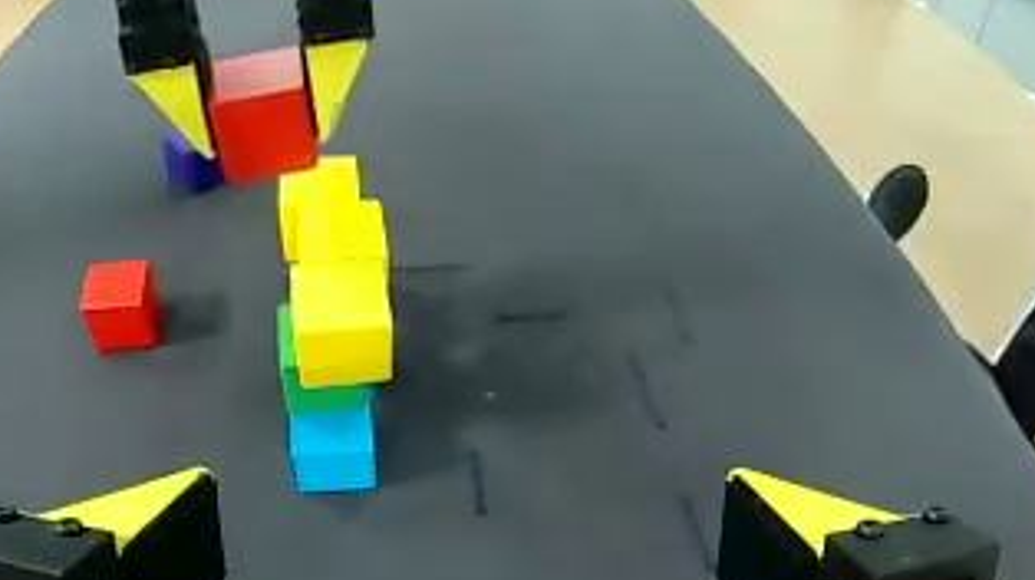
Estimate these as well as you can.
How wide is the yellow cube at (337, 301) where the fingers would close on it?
The physical width of the yellow cube at (337, 301) comes out to 0.029 m.
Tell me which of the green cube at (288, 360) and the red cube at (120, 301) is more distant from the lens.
Depth comparison of the green cube at (288, 360) and the red cube at (120, 301): the farther is the red cube.
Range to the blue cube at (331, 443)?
The z-distance from the camera to the blue cube at (331, 443) is 0.239 m.
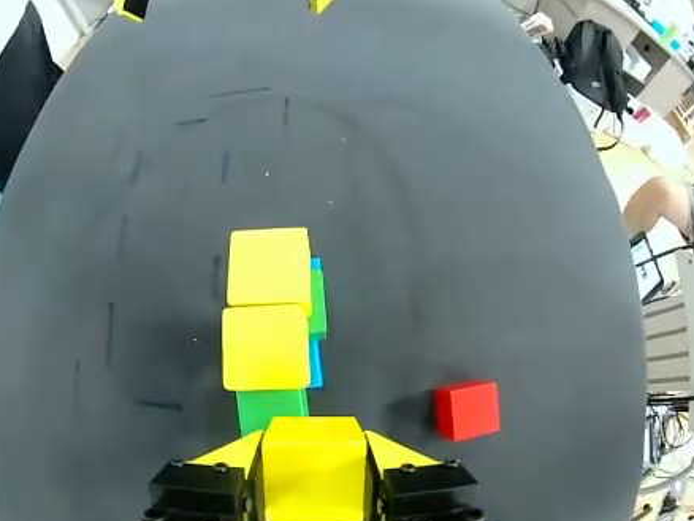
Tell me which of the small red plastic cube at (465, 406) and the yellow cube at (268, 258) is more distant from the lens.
Depth comparison of the small red plastic cube at (465, 406) and the yellow cube at (268, 258): the farther is the small red plastic cube.
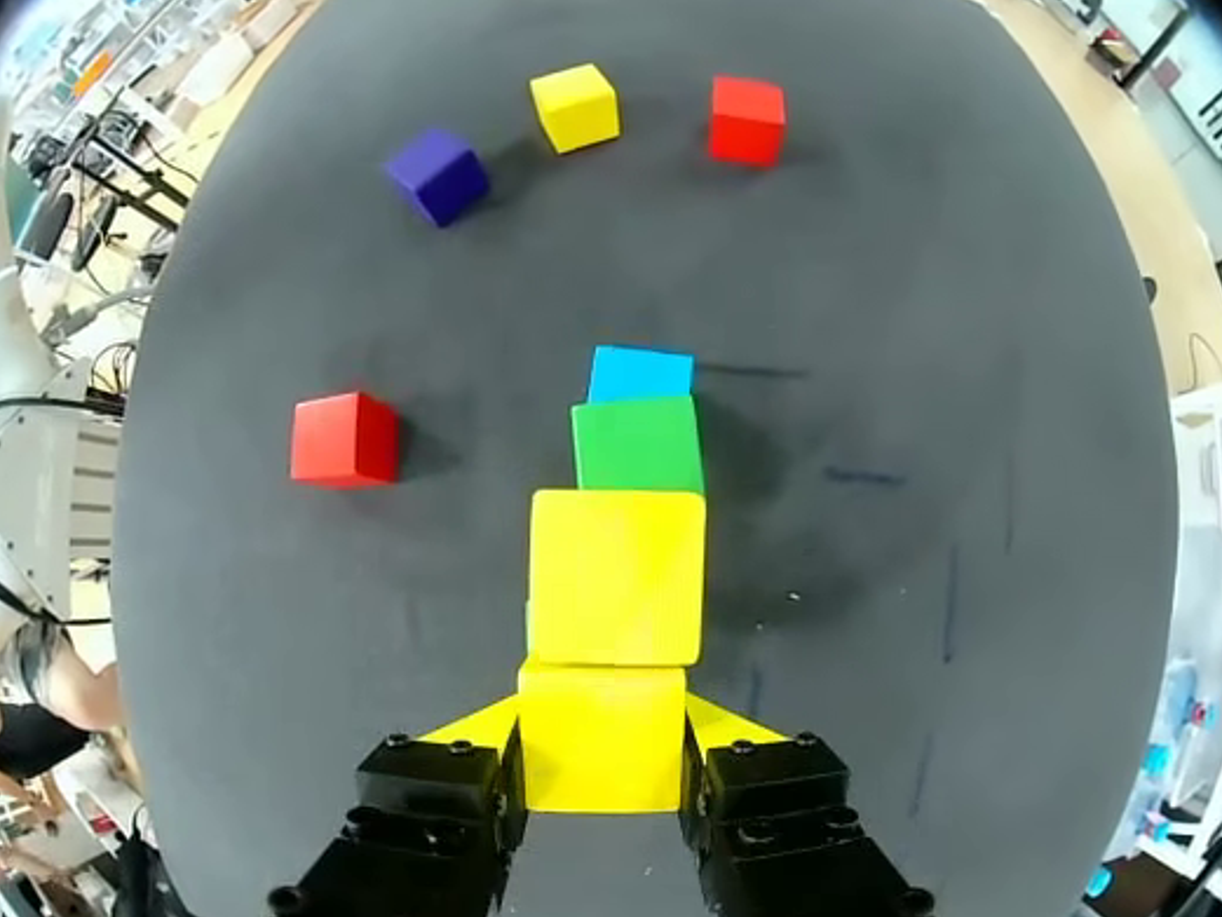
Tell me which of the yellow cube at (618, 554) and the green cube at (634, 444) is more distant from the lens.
Depth comparison of the yellow cube at (618, 554) and the green cube at (634, 444): the farther is the green cube.
